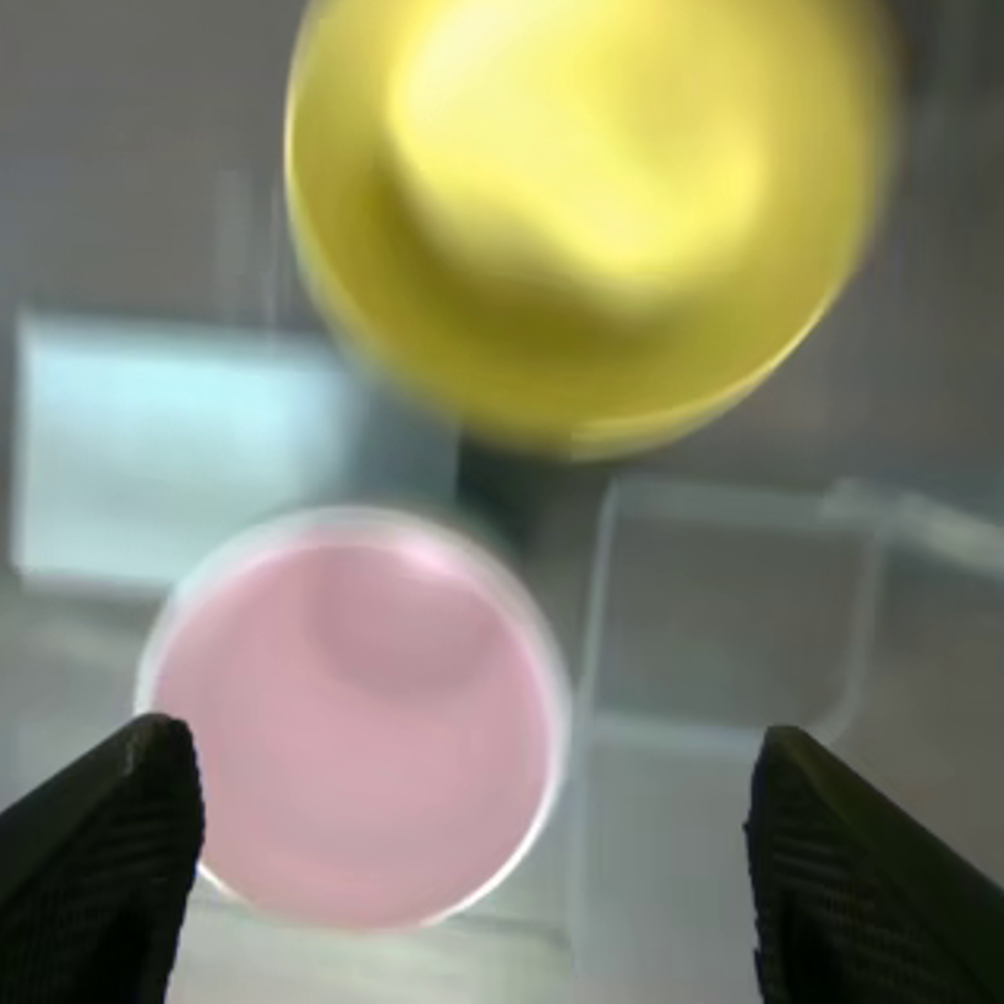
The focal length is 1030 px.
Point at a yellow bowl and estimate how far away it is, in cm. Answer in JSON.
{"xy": [591, 71], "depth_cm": 24.0}
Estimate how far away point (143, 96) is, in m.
0.274
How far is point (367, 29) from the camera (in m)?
0.210
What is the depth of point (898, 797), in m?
0.291
